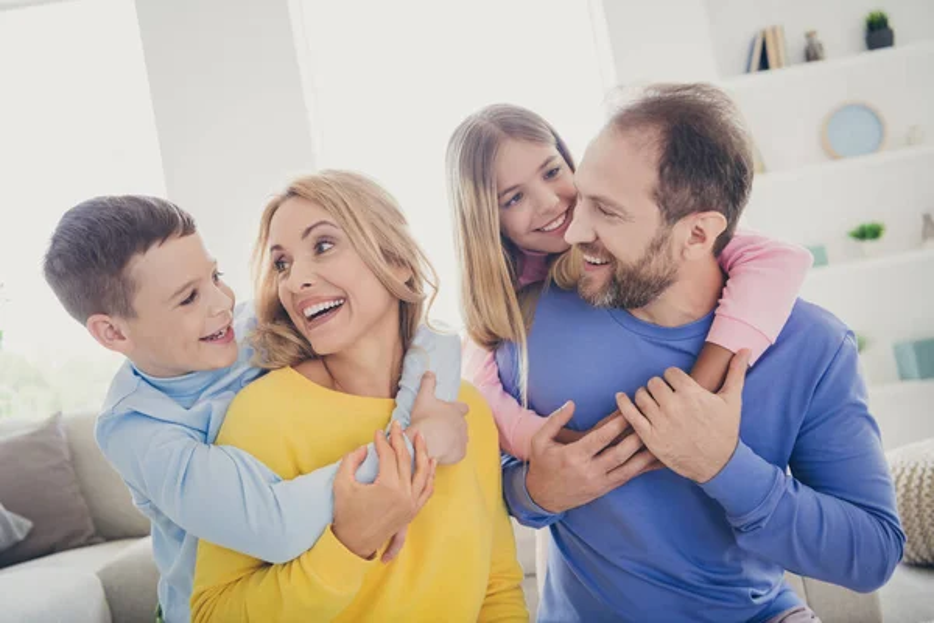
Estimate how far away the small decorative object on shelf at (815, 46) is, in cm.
403.1
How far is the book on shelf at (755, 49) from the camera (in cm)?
406.2
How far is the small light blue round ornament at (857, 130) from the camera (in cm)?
407.4
